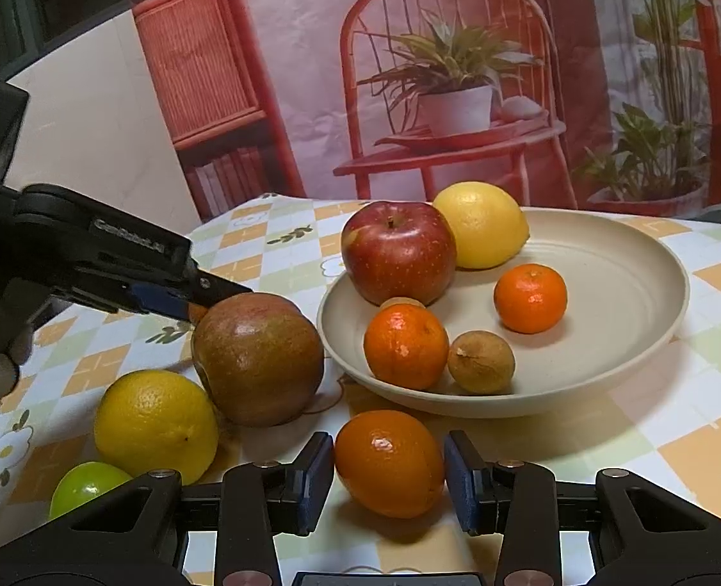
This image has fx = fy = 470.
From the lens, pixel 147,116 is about 1059 millimeters away.
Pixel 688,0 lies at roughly 705 millimeters from the camera.
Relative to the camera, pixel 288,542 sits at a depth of 158 millimeters.
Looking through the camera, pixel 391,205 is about 265 millimeters away.
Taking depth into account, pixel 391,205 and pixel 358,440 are 164 millimeters apart.
